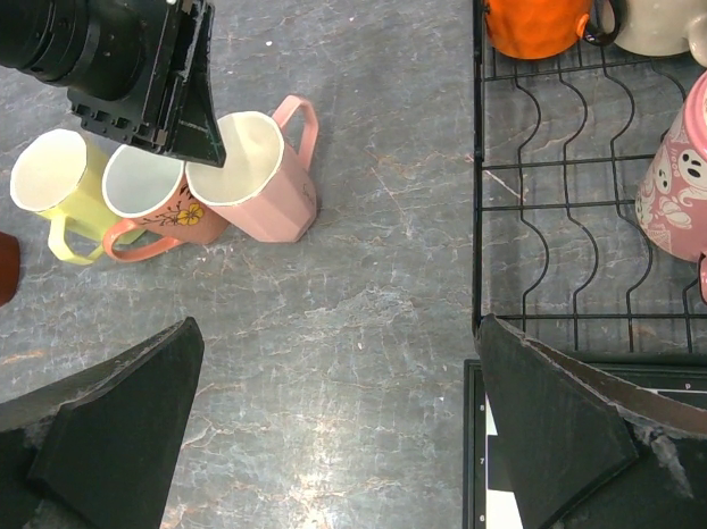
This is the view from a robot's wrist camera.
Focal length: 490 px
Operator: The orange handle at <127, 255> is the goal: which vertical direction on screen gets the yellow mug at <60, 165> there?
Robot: down
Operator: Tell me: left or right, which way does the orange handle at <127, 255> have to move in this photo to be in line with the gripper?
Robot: right
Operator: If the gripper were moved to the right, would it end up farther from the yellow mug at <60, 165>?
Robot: yep
